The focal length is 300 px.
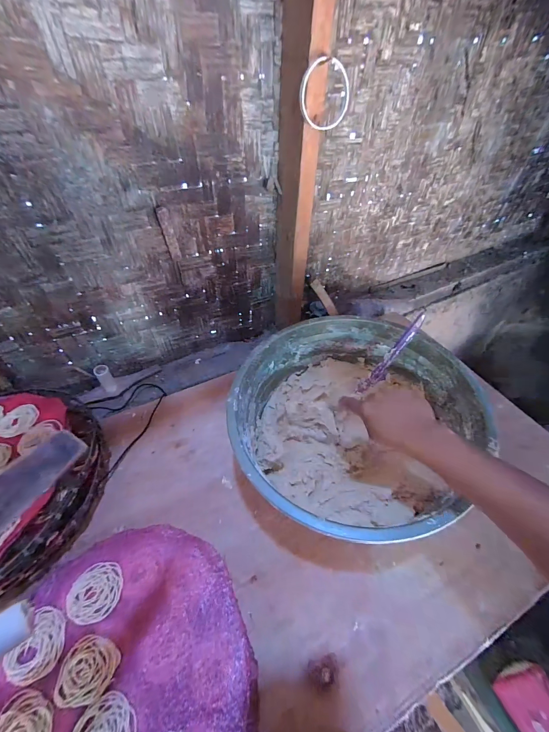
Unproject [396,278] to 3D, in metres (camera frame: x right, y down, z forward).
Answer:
(0.475, -0.340, 1.159)

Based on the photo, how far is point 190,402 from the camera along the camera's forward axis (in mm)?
706

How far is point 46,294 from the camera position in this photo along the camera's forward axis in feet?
2.153

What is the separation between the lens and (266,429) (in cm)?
59.4

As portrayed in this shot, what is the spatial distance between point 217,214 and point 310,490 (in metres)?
0.620

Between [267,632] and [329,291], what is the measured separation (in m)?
0.900

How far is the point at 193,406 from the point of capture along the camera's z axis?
69.9 centimetres

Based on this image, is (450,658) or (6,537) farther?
(6,537)

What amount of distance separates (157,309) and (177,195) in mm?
279

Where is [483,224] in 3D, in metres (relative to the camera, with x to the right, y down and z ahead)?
(0.822, -0.559, 1.174)

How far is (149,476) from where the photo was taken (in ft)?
1.957

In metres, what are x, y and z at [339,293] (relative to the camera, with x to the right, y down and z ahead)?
(0.233, -0.261, 1.069)

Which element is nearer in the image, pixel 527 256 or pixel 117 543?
pixel 117 543

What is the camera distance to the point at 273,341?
59.9cm

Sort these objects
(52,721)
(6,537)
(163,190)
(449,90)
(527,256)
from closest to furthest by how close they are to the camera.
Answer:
(52,721), (6,537), (163,190), (449,90), (527,256)

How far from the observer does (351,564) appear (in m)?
0.477

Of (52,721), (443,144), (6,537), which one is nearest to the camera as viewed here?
(52,721)

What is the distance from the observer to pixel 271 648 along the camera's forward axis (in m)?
0.422

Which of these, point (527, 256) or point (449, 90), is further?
point (527, 256)

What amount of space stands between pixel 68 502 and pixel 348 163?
0.910 m

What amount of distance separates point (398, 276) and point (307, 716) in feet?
3.915

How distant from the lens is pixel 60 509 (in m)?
0.484

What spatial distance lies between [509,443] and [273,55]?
2.893 feet
